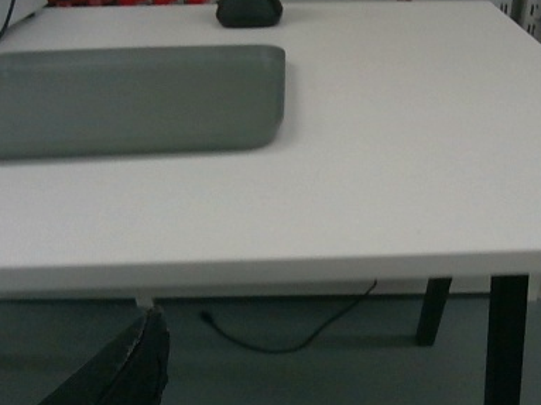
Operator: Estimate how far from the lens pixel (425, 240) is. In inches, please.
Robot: 14.3 inches
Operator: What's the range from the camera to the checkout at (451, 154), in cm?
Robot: 46.0 centimeters
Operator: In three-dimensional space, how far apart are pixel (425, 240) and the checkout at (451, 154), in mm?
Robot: 127 millimeters
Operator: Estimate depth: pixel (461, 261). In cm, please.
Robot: 35.4 centimeters
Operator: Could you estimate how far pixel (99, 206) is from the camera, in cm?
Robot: 43.0 centimeters
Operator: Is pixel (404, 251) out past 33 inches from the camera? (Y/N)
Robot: N
